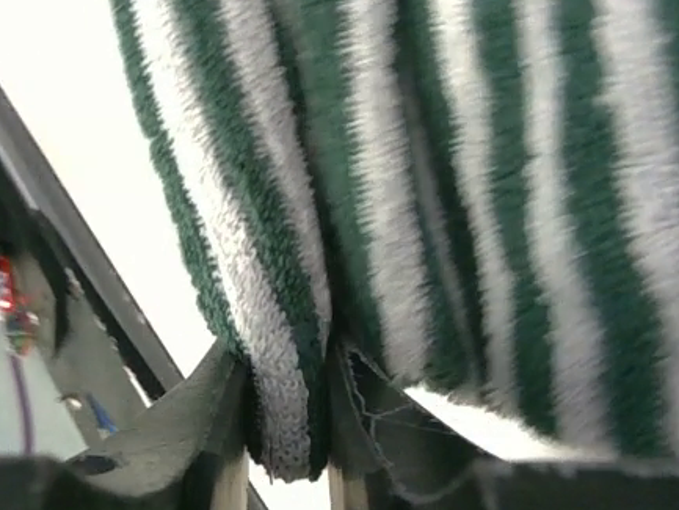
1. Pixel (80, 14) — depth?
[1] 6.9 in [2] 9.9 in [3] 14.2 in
2
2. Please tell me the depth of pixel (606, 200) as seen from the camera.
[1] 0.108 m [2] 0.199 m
1
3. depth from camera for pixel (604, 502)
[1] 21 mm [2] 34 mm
2
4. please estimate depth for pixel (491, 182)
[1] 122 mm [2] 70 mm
1
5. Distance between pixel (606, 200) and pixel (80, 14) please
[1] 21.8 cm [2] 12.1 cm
1
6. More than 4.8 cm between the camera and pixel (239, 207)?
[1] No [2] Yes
2
